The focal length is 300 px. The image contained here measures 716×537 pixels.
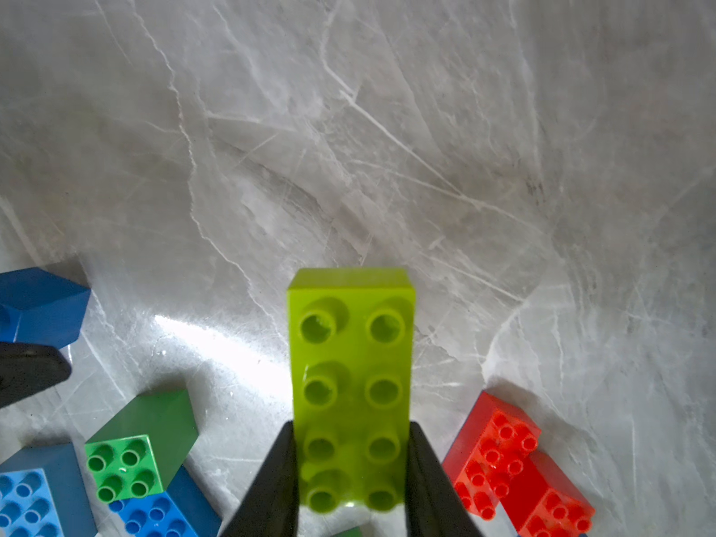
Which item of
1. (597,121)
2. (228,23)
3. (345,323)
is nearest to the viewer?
(345,323)

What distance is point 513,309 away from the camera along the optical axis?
187mm

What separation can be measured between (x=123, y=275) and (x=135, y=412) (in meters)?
0.07

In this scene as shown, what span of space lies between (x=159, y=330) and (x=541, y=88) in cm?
25.0

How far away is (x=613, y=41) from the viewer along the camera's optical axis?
16.4 centimetres

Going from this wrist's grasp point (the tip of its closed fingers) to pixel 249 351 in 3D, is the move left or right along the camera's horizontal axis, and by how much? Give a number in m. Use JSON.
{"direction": "left", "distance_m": 0.064}

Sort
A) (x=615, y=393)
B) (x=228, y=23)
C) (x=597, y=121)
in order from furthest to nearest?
(x=615, y=393) → (x=597, y=121) → (x=228, y=23)

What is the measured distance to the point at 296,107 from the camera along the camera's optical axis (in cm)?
15.9

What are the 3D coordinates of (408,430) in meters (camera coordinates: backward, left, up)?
(-0.081, -0.013, -0.040)

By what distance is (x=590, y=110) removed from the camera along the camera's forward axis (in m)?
0.17

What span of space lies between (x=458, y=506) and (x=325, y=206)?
0.449 feet

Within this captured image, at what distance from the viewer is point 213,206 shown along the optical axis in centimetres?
16.5

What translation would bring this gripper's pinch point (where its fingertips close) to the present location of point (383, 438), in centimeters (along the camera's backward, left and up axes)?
(1.4, -0.8, 0.8)

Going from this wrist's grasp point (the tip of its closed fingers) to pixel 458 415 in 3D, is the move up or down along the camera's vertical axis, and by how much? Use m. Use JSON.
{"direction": "down", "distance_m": 0.038}

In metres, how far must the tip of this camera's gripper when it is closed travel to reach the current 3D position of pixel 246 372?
0.11

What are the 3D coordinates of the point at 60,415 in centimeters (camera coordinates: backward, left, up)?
(-17.9, 18.1, -8.3)

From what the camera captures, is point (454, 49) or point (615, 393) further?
point (615, 393)

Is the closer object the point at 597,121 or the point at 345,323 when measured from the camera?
the point at 345,323

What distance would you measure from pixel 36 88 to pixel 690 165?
358 millimetres

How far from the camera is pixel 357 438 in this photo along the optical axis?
0.264ft

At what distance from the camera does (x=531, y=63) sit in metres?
0.16

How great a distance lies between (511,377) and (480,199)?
10.7 cm

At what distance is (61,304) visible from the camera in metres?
0.15

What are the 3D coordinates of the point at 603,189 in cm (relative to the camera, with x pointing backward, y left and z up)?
(-17.8, -14.2, 4.2)

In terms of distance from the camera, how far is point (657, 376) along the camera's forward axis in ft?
0.66

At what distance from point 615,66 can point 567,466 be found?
232 millimetres
